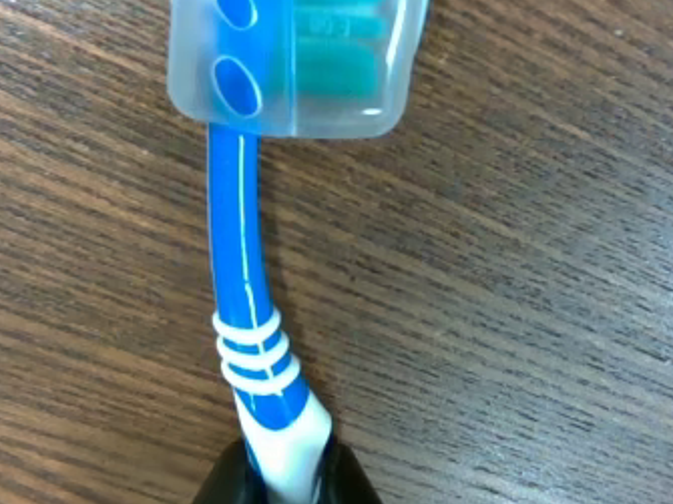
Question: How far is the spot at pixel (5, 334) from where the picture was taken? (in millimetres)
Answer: 82

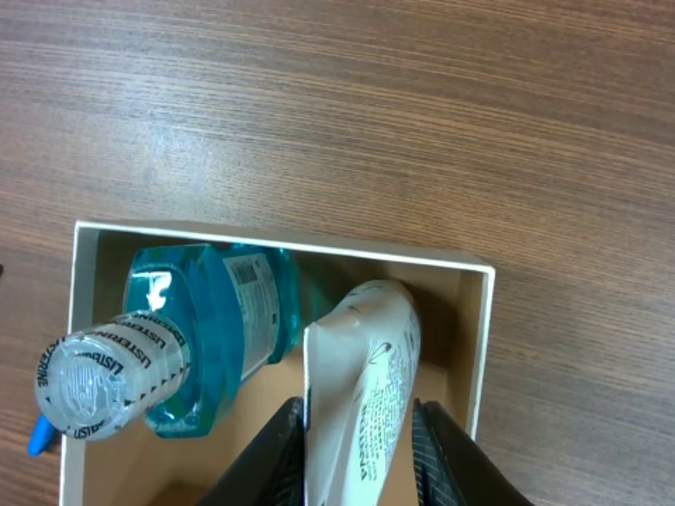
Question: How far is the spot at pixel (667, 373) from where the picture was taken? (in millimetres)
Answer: 266

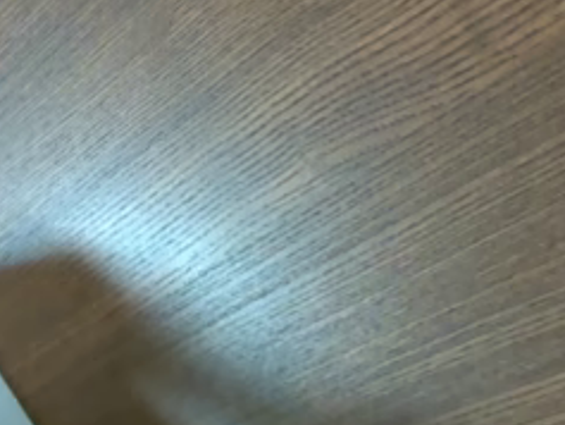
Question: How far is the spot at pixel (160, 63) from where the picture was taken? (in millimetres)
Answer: 298

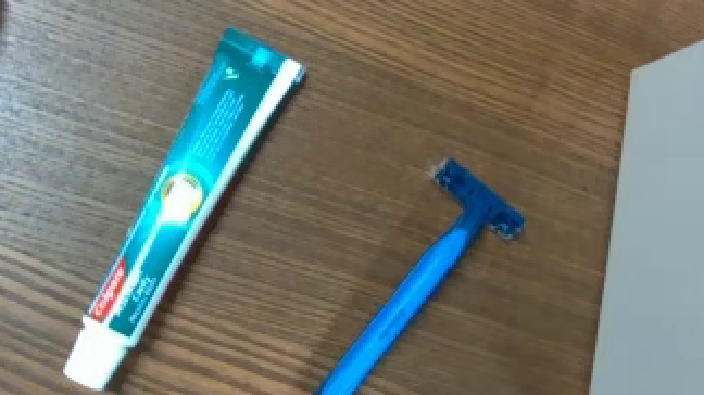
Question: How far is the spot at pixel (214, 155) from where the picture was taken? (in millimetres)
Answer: 258

